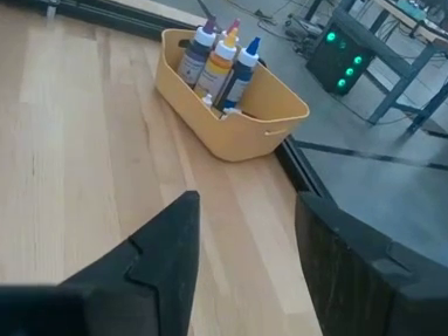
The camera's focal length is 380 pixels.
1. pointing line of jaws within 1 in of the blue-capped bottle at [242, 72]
no
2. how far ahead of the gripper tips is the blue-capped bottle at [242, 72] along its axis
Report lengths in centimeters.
43.7 cm
